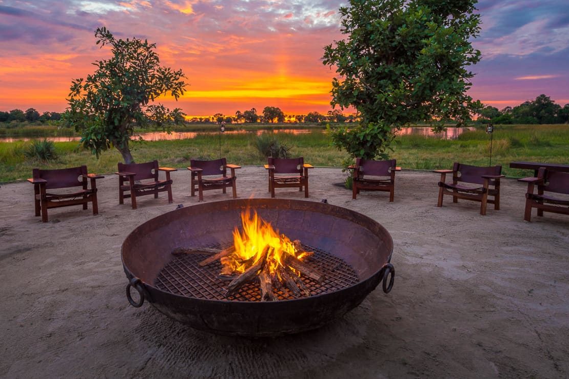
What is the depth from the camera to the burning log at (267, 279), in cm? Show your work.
Edge pixels: (263, 259), (273, 300)
Physical span parallel to the image plane ≈ 32.1 cm
Span in pixels = √((273 − 263)² + (300 − 259)²) = 42 px
Focal length ≈ 320 px
Depth = focal length × physical span / span in pixels = 320 × 32.1 / 42 = 244.6 cm
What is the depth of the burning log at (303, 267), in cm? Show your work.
Edge pixels: (284, 255), (322, 281)
Physical span parallel to the image plane ≈ 40.4 cm
Span in pixels = √((322 − 284)² + (281 − 255)²) = 46 px
Depth = focal length × physical span / span in pixels = 320 × 40.4 / 46 = 281.0 cm
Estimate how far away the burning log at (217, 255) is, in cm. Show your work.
Edge pixels: (199, 265), (234, 248)
Physical span parallel to the image plane ≈ 36.9 cm
Span in pixels = √((234 − 199)² + (265 − 248)²) = 39 px
Depth = focal length × physical span / span in pixels = 320 × 36.9 / 39 = 302.8 cm
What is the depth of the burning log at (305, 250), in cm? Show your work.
Edge pixels: (292, 242), (312, 258)
Physical span parallel to the image plane ≈ 24.8 cm
Span in pixels = √((312 − 292)² + (258 − 242)²) = 26 px
Depth = focal length × physical span / span in pixels = 320 × 24.8 / 26 = 305.2 cm
